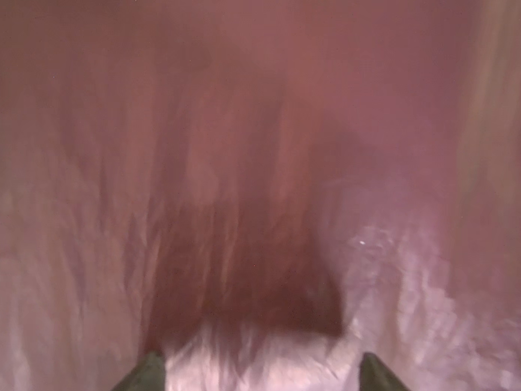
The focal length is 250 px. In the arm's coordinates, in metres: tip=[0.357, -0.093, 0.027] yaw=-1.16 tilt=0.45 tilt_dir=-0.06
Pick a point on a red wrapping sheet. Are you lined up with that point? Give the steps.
Red wrapping sheet: at (377, 149)
Where the gripper would land: (253, 348)
Offset right in the image: about 0.054 m
Offset up in the image: about 0.080 m
Image right, in the arm's axes = (cos(yaw), sin(yaw)) = (cos(-1.16), sin(-1.16)) = (0.399, -0.917)
Image up, in the arm's axes = (-sin(yaw), cos(yaw)) = (0.917, 0.399)
Move = offset right * image right + offset up * image up = 0.054 * (0.399, -0.917) + 0.080 * (0.917, 0.399) = (0.095, -0.018) m
Goal = tip + move = (0.357, -0.093) + (0.095, -0.018) = (0.452, -0.111) m
Distance to move = sqrt(0.095^2 + (-0.018)^2) = 0.097 m
Lined up (within 0.02 m)? 0.097 >= 0.02, so no
